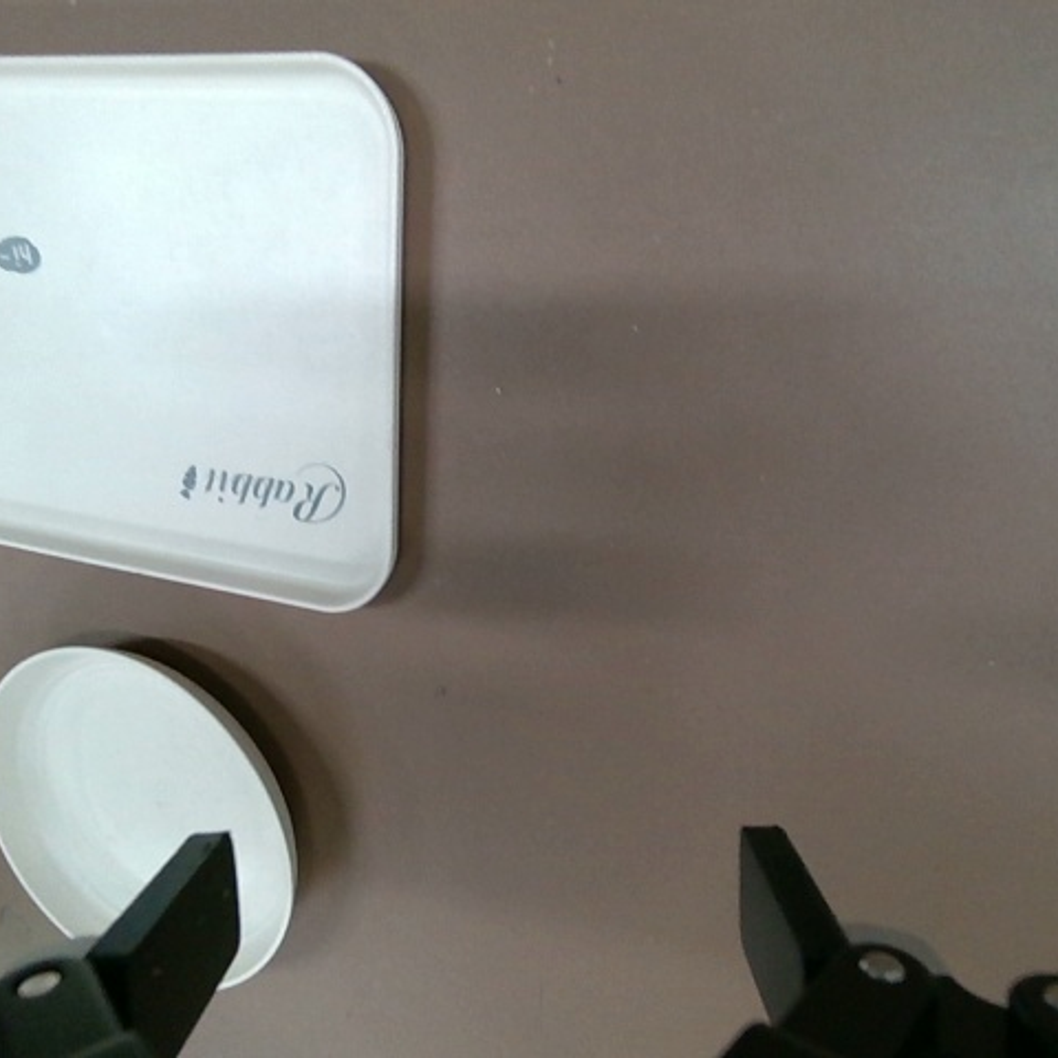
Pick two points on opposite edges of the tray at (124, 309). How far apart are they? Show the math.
Physical span ≈ 22.4 cm
Edges: (119, 58), (119, 567)
Span in the image = 567 − 58 = 509 px
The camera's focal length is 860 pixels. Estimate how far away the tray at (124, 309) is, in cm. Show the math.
Distance from the camera = focal length × physical span / span in the image = 860 × 22.4 / 509 = 37.8 cm
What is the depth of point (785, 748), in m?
0.33
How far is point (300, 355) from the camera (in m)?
0.35
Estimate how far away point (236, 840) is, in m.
0.45
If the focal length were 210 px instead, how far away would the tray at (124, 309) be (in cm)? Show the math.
Distance from the camera = focal length × physical span / span in the image = 210 × 22.4 / 509 = 9.2 cm
